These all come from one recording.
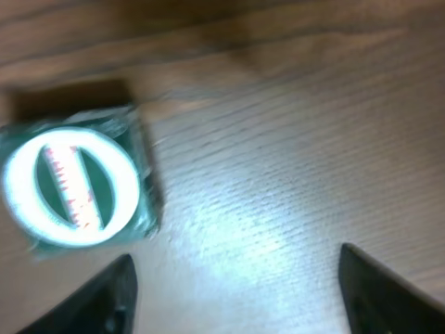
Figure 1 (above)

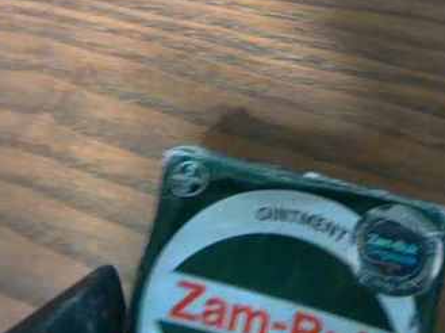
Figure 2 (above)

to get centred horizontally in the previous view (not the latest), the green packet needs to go right.
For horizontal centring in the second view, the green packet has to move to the left.
